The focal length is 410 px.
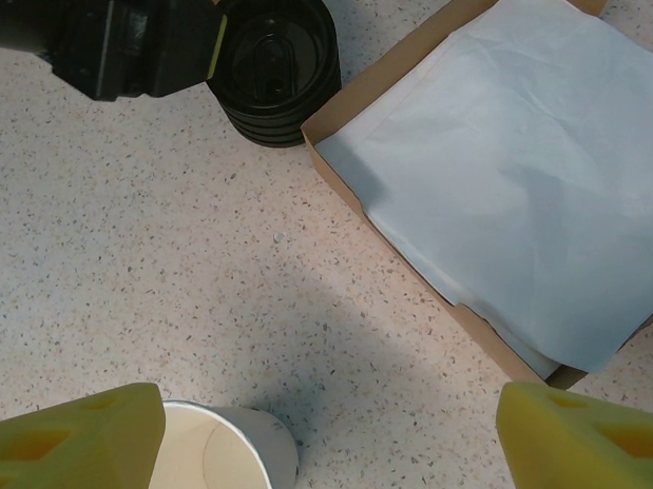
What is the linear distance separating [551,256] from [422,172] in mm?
92

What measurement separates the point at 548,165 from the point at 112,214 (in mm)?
315

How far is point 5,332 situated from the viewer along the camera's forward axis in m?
0.308

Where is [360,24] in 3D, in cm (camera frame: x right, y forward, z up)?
(2.8, 34.4, 18.3)

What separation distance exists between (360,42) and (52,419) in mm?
340

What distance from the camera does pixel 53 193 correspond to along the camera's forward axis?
13.30 inches

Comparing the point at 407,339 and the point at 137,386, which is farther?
the point at 407,339

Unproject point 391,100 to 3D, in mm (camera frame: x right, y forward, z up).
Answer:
(46, 291, 101)

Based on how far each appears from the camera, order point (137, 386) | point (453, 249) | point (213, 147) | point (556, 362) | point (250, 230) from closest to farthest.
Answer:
point (137, 386) < point (556, 362) < point (453, 249) < point (250, 230) < point (213, 147)

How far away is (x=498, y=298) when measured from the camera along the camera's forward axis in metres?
0.233

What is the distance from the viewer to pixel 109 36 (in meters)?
0.167

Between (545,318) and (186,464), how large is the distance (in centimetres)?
23.7

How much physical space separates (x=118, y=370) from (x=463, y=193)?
0.263 meters

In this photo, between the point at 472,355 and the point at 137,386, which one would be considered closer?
the point at 137,386

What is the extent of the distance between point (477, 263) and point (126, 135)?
11.62 inches

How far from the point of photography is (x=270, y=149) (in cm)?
32.2

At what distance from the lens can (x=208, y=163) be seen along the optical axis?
32.6 cm

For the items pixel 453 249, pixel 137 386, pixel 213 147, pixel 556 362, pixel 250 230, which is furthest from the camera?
pixel 213 147

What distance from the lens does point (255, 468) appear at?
0.257 m

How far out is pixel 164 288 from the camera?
0.301 m

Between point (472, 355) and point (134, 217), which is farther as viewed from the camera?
point (134, 217)

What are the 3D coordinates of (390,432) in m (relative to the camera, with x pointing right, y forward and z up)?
(0.040, 0.254, -0.117)

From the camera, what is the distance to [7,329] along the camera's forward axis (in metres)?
0.308
